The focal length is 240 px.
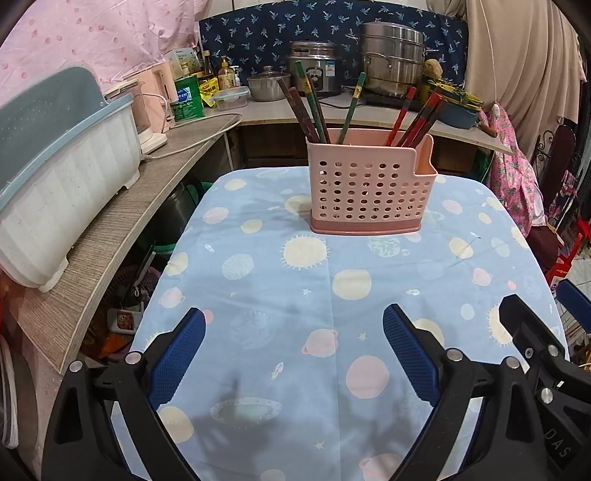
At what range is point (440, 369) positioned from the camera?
61mm

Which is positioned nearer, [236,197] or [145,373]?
[145,373]

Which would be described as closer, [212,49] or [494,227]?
[494,227]

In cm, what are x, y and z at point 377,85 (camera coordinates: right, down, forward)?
(32.5, -61.0, 74.3)

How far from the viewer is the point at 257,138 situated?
0.841 metres

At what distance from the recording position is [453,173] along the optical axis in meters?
0.824

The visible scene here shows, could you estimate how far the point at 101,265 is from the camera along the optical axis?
251 mm

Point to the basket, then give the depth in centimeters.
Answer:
[368,194], 30.2 centimeters

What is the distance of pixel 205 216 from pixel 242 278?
16.3 centimetres

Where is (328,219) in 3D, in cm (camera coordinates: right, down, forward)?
(4.9, -3.1, 34.2)

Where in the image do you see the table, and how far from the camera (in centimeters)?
[253, 336], 25.1 centimeters

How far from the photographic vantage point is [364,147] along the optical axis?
25.1 centimetres

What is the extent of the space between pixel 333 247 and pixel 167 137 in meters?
0.542

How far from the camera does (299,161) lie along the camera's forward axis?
90.3 cm

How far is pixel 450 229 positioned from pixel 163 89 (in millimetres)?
834

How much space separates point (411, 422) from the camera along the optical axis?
0.538 ft

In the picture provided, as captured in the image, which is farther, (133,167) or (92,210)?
(133,167)

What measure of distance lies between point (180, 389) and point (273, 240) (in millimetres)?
245

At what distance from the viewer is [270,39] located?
34.79 inches
